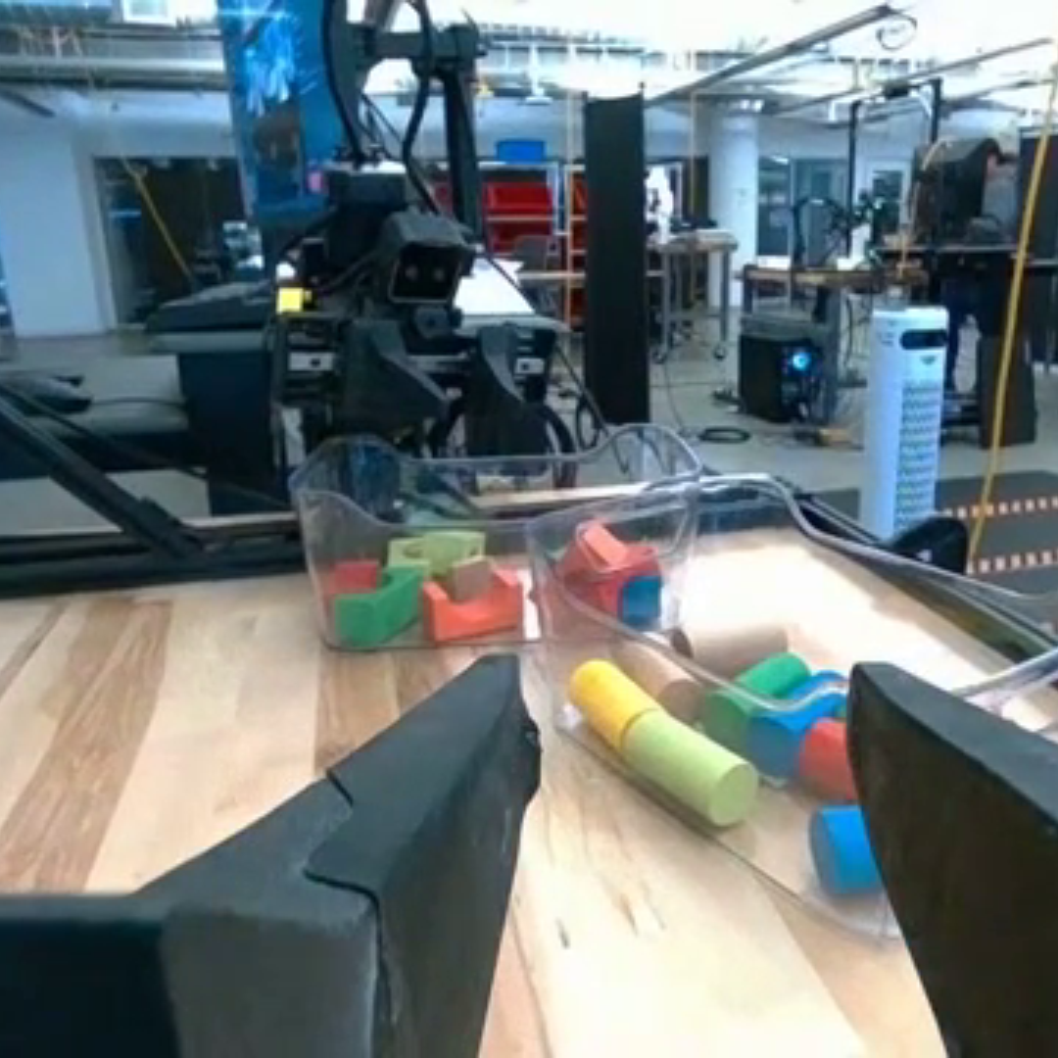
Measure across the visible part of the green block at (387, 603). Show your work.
Actual span ≈ 6.1 cm
Edge pixels: (335, 635), (421, 584)
Span in the image = √((421 - 335)² + (635 - 584)²) = 100 px
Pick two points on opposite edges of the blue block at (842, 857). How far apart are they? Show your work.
Actual span ≈ 3.2 cm
Edge pixels: (829, 810), (854, 895)
Span in the image = √((854 - 829)² + (895 - 810)²) = 89 px
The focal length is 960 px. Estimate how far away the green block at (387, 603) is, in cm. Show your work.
Depth = focal length · actual span / span in the image = 960 · 6.1 / 100 = 58.6 cm
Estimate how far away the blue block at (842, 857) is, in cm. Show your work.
Depth = focal length · actual span / span in the image = 960 · 3.2 / 89 = 34.5 cm
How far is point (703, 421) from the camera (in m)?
5.209
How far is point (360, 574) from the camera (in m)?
0.569
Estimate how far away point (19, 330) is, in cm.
446.2
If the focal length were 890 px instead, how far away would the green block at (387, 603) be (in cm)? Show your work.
Depth = focal length · actual span / span in the image = 890 · 6.1 / 100 = 54.3 cm
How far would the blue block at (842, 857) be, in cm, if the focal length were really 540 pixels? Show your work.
Depth = focal length · actual span / span in the image = 540 · 3.2 / 89 = 19.4 cm
